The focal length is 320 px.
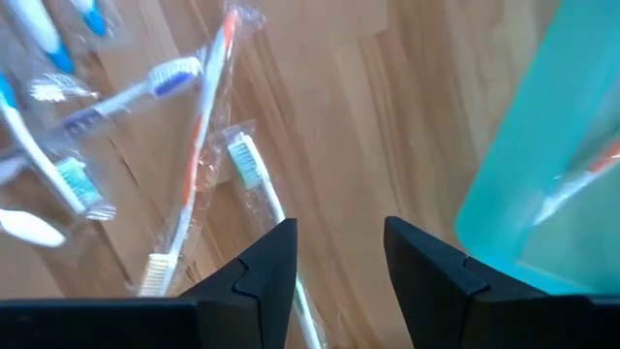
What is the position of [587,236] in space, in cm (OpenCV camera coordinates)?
(20.2, 4.6, 23.5)

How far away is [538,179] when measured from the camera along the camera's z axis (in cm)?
17.8

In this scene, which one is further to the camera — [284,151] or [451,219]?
[451,219]

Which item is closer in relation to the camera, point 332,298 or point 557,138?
point 557,138

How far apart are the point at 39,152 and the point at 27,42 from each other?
5.9 centimetres

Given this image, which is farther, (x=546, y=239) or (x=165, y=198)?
(x=546, y=239)

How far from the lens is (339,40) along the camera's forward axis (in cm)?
19.3

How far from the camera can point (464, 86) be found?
0.208m

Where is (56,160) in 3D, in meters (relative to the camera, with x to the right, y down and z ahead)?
(-0.148, -0.008, 0.177)

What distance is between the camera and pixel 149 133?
186 millimetres

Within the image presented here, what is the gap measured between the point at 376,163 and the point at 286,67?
84 millimetres

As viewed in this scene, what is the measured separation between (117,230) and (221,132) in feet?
0.291

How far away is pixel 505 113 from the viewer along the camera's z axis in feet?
0.704

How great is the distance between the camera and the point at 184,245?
20.0 centimetres

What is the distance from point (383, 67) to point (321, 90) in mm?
42

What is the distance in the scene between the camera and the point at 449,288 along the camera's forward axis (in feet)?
0.213

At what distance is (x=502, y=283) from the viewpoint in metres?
0.064

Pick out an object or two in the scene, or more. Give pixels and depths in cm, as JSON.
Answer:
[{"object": "teal bin", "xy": [552, 145], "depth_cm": 18.3}, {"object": "green-bristled toothbrush", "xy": [259, 182], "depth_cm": 20.1}]
